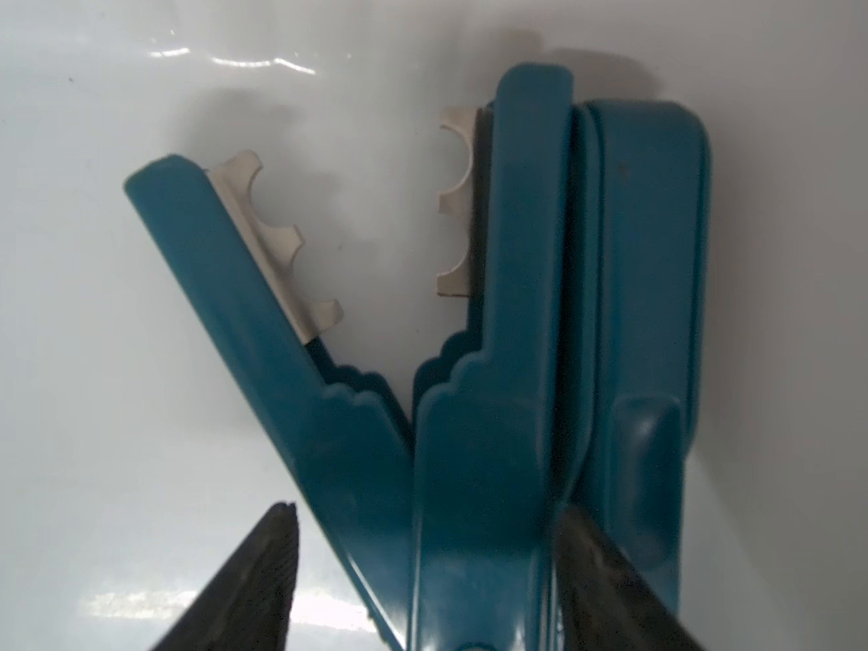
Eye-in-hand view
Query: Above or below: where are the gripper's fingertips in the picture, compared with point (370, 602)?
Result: above
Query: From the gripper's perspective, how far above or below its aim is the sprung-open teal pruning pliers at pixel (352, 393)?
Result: 22 mm up
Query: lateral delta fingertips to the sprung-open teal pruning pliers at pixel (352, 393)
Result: 16 mm left
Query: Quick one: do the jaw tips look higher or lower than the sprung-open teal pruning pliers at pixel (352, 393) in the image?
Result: lower
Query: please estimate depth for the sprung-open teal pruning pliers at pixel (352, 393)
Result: 97 mm
